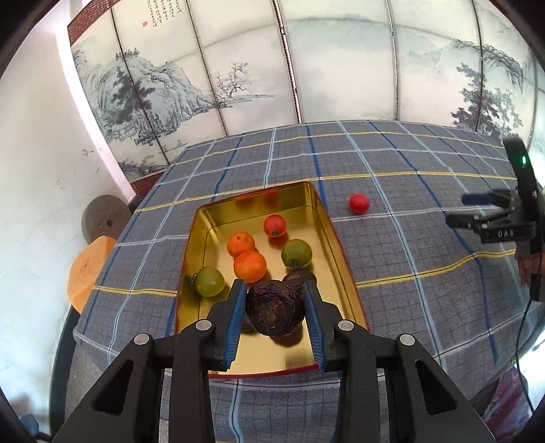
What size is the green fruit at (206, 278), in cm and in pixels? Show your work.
Real size ≈ 3.6 cm
Opposite edges: (199, 269), (218, 294)
Size in pixels = √((218 - 199)² + (294 - 269)²) = 31 px
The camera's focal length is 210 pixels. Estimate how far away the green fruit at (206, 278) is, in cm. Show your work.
Distance from the camera = focal length × real size / size in pixels = 210 × 3.6 / 31 = 24.4 cm
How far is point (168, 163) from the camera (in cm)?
132.8
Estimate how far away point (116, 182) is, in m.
1.398
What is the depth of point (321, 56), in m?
0.650
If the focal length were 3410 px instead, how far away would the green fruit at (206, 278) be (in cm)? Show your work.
Distance from the camera = focal length × real size / size in pixels = 3410 × 3.6 / 31 = 396.0 cm
